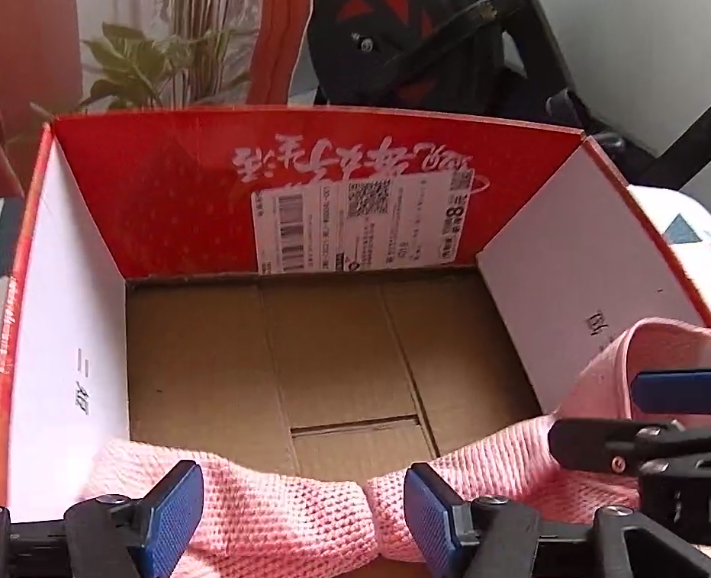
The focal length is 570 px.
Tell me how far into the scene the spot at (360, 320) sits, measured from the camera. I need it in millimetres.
About 359 mm from the camera.
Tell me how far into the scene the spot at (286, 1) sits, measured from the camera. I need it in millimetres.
About 816 mm from the camera.
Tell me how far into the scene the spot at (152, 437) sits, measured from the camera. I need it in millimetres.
About 278 mm from the camera.
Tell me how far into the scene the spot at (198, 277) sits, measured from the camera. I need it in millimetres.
About 342 mm from the camera.
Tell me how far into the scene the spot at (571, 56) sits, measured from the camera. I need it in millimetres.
About 1112 mm from the camera.
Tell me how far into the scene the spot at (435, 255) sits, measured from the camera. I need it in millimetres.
About 380 mm from the camera.
